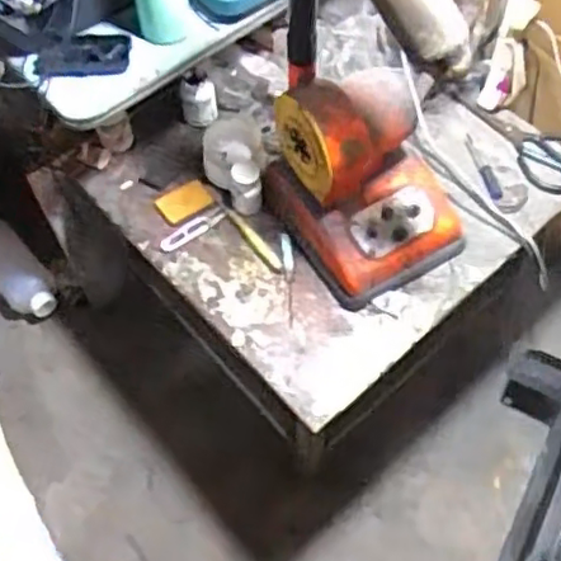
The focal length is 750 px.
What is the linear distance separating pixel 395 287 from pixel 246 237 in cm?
21.4

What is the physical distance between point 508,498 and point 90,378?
28.53 inches

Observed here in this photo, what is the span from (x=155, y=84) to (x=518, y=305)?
0.819m

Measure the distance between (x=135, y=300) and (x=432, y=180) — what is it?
0.617 meters

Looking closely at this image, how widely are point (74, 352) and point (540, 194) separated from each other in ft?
2.750

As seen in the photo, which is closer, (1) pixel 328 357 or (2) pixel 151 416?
(1) pixel 328 357

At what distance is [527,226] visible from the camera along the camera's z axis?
1037mm

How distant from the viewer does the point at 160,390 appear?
133.6cm

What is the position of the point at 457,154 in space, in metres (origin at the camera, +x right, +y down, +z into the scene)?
(0.255, -0.182, 1.066)

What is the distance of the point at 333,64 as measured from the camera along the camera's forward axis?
1082mm

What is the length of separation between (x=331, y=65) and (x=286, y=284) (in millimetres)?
341

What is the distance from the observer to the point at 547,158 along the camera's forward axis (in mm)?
1066

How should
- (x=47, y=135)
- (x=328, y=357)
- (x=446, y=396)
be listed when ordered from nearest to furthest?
1. (x=328, y=357)
2. (x=47, y=135)
3. (x=446, y=396)

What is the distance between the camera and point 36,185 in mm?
1109

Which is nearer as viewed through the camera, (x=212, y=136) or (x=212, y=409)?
(x=212, y=136)

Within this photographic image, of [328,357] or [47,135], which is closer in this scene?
[328,357]

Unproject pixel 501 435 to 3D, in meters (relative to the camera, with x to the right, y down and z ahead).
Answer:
(0.368, 0.257, 1.269)

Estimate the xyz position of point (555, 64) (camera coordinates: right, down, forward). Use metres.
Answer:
(0.406, -0.320, 1.083)

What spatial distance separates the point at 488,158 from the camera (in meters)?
1.064

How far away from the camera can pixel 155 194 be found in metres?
1.058

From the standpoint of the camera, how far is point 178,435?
1304 mm

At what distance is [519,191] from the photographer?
3.376ft

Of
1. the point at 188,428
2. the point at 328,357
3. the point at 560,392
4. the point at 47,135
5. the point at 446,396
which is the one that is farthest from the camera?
the point at 446,396
